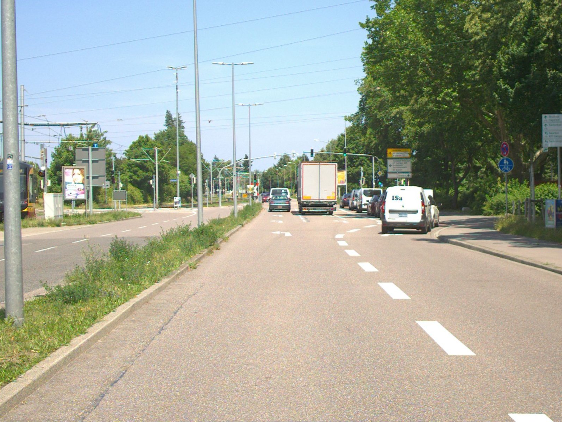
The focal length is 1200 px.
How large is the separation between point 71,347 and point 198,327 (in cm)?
285

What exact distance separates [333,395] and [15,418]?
8.09 ft

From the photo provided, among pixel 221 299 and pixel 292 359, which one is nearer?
pixel 292 359

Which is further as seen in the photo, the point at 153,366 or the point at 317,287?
the point at 317,287

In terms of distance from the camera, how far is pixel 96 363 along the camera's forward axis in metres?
10.8

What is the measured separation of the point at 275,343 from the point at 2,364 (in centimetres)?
318

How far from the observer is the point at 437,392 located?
371 inches

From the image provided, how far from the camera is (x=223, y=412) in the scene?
8517mm

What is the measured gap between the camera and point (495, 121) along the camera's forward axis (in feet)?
248

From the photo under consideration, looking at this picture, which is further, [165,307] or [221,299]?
[221,299]

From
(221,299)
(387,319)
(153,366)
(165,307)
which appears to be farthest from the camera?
(221,299)

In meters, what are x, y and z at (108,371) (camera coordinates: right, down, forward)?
(-1.48, 1.36, 10.31)

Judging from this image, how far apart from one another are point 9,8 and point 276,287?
883 centimetres

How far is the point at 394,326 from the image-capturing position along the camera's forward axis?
548 inches

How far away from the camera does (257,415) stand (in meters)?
8.35

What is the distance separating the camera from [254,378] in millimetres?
10022

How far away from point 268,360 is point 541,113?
101ft

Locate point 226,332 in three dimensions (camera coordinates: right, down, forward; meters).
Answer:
(-0.61, 1.33, 13.31)

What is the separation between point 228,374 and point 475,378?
6.88 feet

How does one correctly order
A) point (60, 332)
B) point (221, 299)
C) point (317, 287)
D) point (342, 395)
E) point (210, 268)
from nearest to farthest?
point (342, 395) < point (60, 332) < point (221, 299) < point (317, 287) < point (210, 268)

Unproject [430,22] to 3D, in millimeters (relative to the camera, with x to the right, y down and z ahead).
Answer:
(9097, -11386, 73267)

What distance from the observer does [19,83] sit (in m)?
12.1

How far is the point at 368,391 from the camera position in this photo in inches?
370
